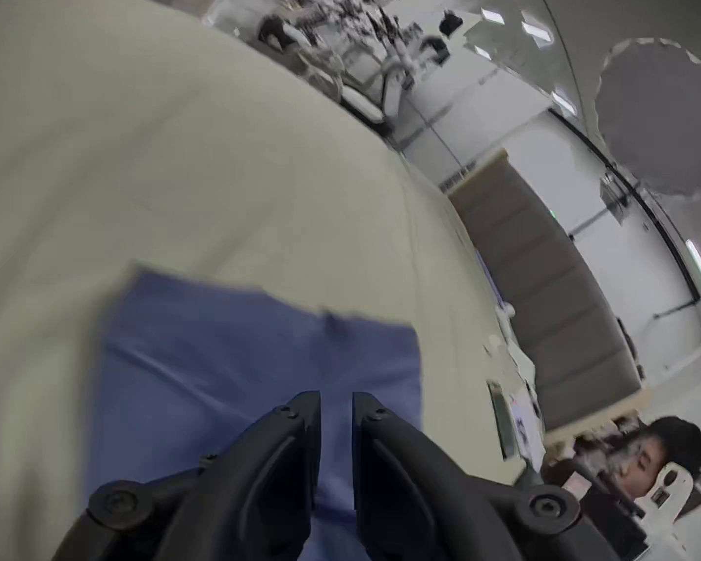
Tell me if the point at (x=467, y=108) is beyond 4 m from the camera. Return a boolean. false
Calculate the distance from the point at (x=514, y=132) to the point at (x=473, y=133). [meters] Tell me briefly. My estimate is 0.53 m.
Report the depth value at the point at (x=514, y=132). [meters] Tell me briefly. Looks like 2.34 m.
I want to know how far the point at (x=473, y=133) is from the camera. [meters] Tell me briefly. Depth: 2.76 m.
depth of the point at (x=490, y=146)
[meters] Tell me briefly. Close to 2.55 m.
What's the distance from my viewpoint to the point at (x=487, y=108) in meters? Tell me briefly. The camera is 2.68 m from the point at (x=487, y=108).
